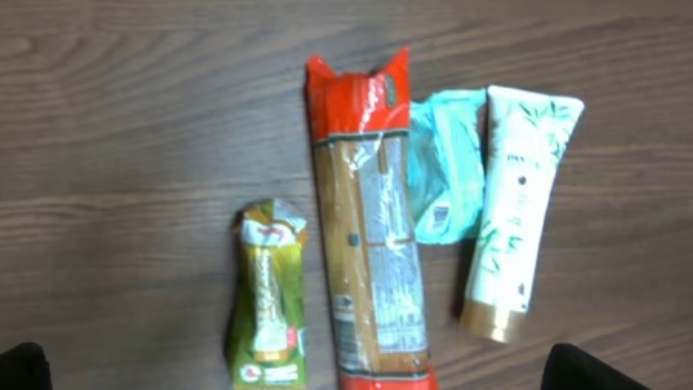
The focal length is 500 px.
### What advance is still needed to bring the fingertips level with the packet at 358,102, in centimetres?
29.0

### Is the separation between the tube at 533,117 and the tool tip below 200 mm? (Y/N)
N

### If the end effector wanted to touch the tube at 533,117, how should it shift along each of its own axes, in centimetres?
right: 20.5 / down: 5.3 / forward: 33.0

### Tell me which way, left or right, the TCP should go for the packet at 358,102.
right

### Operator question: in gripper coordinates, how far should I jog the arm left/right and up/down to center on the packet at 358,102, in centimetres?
right: 5.2 / down: 2.9

